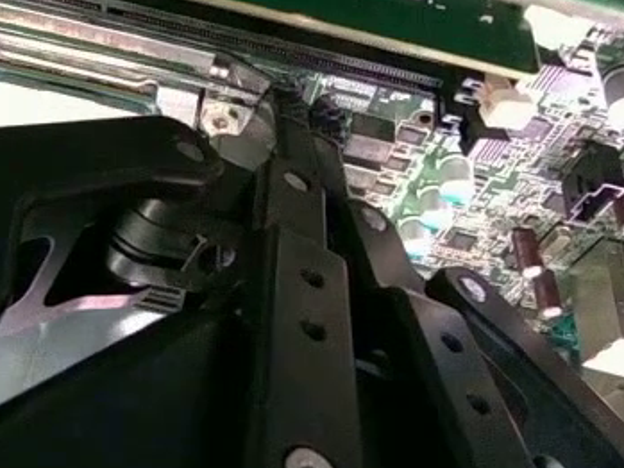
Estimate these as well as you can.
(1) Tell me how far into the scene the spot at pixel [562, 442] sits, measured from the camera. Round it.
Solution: approx. 0.10 meters
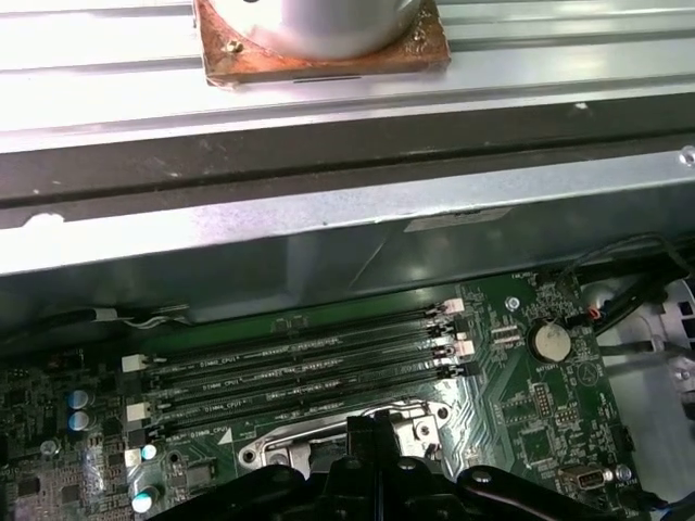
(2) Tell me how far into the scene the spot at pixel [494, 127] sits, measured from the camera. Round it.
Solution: approx. 0.08 meters
